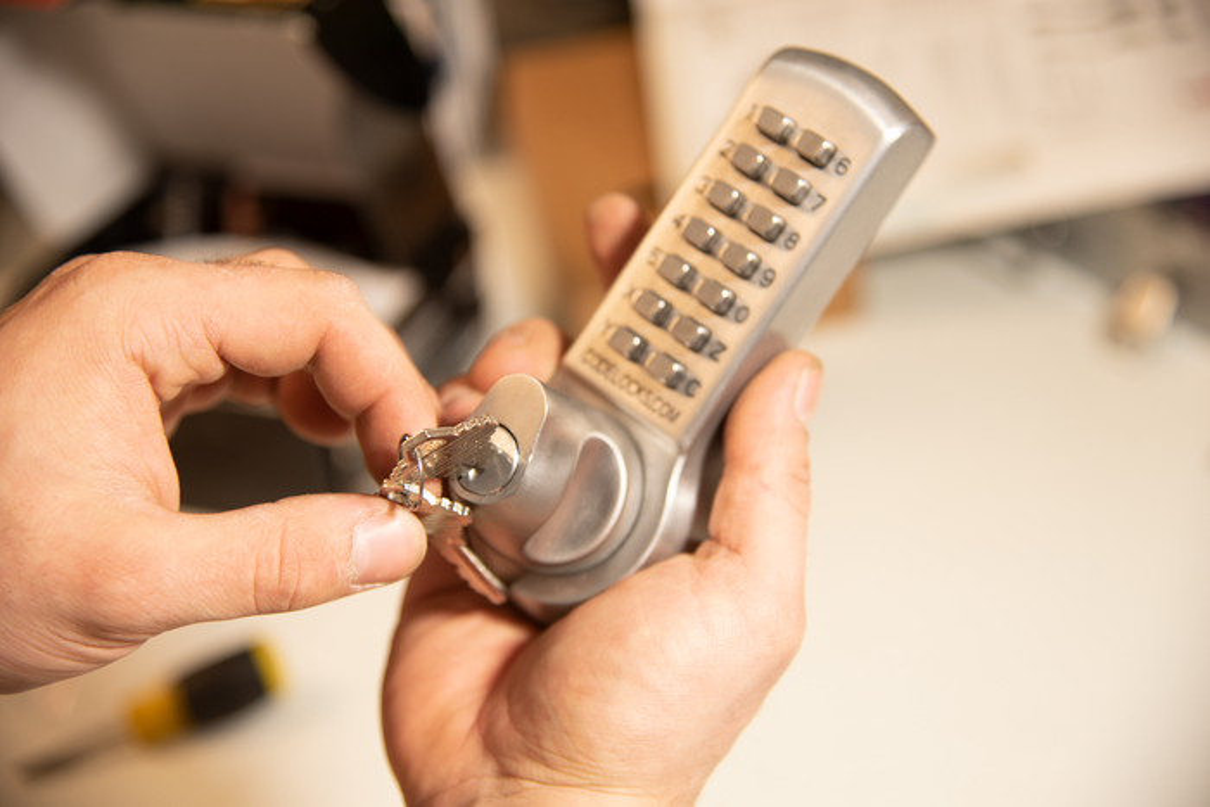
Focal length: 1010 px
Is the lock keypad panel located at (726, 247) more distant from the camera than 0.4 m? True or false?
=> False
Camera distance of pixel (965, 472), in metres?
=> 0.344 m
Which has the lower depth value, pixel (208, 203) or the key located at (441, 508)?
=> The key located at (441, 508)
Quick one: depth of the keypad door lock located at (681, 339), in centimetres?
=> 23.9 cm
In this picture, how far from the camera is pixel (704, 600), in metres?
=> 0.223 m
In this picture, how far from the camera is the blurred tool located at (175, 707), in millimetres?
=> 302 mm
